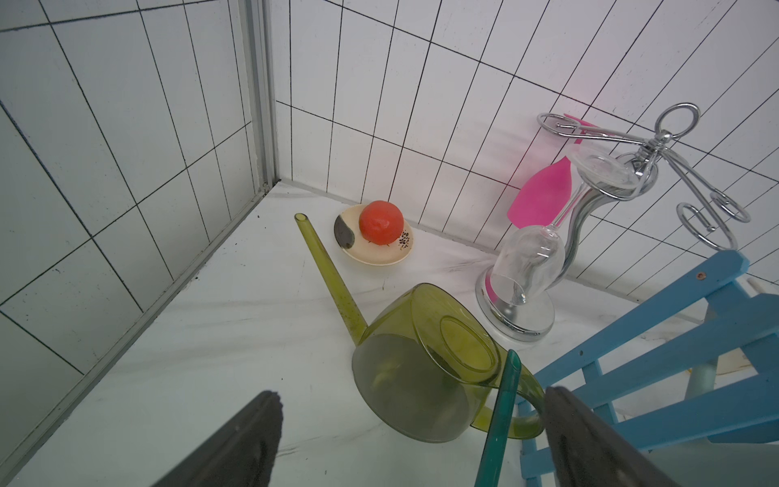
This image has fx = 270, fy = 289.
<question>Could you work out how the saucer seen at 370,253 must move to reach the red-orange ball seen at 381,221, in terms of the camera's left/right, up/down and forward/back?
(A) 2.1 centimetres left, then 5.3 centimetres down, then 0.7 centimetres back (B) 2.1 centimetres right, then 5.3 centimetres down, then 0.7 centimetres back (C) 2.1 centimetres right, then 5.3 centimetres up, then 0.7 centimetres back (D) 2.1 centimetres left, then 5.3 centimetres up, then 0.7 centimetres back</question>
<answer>C</answer>
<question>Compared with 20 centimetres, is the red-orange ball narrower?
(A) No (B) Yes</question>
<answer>B</answer>
